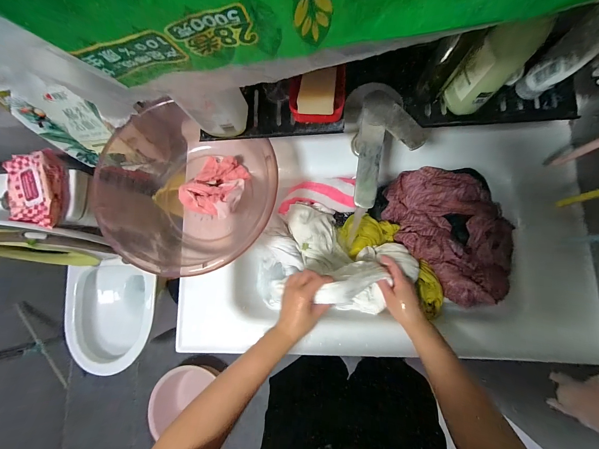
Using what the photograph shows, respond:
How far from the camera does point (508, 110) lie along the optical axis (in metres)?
0.40

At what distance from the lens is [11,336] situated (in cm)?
112.7

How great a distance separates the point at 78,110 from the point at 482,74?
654 mm

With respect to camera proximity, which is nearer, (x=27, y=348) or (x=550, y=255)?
(x=550, y=255)

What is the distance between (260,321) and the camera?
59.3 centimetres

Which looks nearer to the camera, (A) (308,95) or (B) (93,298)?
(A) (308,95)

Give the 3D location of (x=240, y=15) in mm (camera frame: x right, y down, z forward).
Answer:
(-33, -118, 145)

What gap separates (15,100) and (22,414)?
1.41m

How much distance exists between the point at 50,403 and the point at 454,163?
1858mm

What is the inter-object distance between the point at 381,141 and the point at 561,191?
396 mm

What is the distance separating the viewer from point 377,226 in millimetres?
579

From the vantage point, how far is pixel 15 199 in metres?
0.65

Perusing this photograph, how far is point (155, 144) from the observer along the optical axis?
0.56m

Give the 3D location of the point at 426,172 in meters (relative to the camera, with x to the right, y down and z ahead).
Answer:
(0.268, -0.110, 0.540)

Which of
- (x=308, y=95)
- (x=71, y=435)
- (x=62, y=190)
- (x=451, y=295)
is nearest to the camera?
(x=308, y=95)

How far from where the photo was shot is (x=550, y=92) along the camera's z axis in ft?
1.25

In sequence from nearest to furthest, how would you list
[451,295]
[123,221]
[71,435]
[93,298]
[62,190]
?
[123,221]
[451,295]
[62,190]
[93,298]
[71,435]

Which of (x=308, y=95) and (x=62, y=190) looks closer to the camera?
(x=308, y=95)

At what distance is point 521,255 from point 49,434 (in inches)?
74.84

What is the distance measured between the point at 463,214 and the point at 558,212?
6.88 inches

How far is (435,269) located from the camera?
536 millimetres

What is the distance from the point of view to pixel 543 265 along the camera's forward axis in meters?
0.51

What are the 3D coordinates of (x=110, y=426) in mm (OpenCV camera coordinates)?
(-926, 989, 1254)
